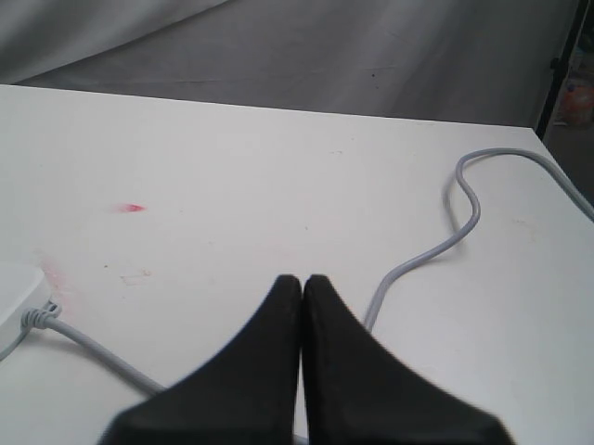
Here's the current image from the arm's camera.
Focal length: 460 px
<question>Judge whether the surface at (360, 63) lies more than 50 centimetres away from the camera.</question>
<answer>yes</answer>
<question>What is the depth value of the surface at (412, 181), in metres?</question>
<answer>0.539 metres</answer>
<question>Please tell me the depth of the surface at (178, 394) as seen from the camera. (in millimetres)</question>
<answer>63 millimetres</answer>
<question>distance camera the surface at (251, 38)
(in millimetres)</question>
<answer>1187 millimetres</answer>
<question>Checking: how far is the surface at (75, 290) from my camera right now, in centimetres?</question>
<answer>36.2 centimetres</answer>
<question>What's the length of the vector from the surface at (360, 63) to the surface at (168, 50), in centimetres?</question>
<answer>50.7 centimetres</answer>
